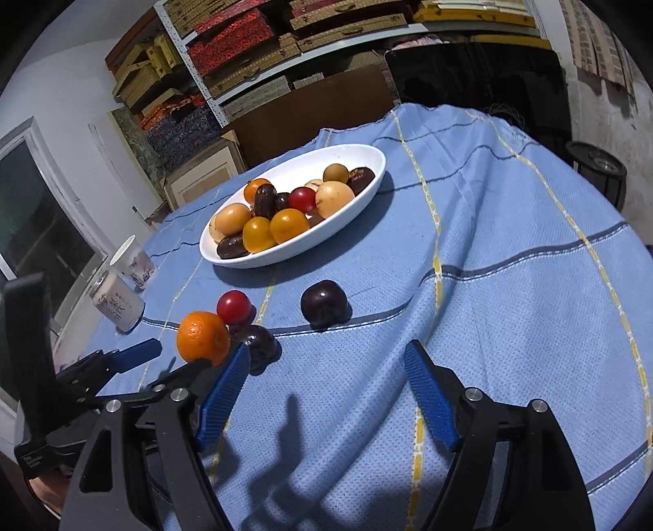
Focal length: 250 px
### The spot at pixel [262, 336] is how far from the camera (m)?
0.168 m.

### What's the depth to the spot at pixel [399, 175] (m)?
0.286 m.

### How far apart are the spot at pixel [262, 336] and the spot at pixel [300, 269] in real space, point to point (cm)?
8.5 cm.

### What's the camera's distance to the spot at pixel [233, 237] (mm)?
264 mm.

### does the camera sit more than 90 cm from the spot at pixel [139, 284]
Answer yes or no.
No.

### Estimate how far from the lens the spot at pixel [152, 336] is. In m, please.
0.262 m.

